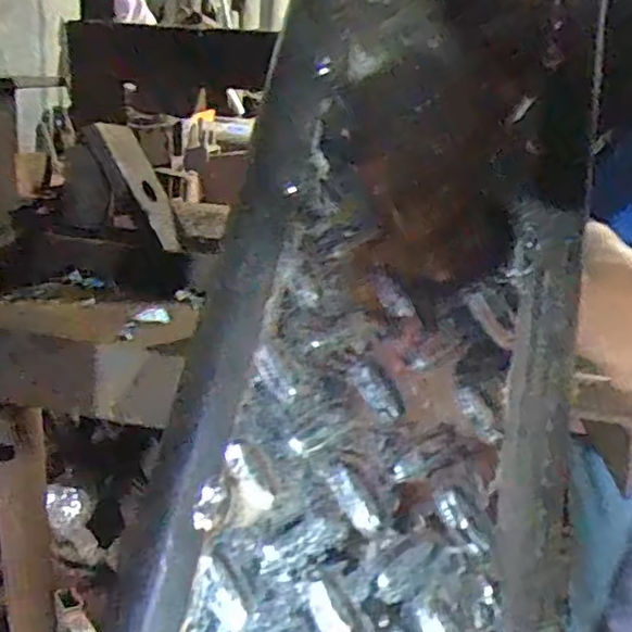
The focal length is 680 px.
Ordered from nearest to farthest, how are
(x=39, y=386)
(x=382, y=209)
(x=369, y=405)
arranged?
(x=369, y=405), (x=382, y=209), (x=39, y=386)

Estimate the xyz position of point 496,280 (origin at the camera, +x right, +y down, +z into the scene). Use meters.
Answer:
(0.069, -0.014, 0.259)

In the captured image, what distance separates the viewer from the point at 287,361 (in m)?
0.246

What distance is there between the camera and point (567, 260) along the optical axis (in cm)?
26.6

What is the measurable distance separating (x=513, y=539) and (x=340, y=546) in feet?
0.192

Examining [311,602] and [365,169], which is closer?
[311,602]

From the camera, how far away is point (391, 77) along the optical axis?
29.0 centimetres

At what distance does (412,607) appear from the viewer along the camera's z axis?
220 millimetres

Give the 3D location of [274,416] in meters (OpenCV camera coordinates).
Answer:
(-0.015, 0.036, 0.240)

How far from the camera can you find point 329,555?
225mm

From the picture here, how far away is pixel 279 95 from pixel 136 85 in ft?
1.383

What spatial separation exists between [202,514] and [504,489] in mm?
104

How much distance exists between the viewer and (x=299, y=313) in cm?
25.3

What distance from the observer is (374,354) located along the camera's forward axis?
0.248 m

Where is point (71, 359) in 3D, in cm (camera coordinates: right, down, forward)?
(-11.0, 2.0, 30.4)

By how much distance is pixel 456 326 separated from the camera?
253mm

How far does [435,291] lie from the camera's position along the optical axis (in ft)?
0.844

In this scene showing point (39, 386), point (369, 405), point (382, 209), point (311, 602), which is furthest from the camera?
point (39, 386)

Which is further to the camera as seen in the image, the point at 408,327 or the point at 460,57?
the point at 460,57

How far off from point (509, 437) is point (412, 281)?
0.221 feet

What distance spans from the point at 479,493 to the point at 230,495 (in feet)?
0.280

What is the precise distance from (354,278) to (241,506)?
9.3 cm
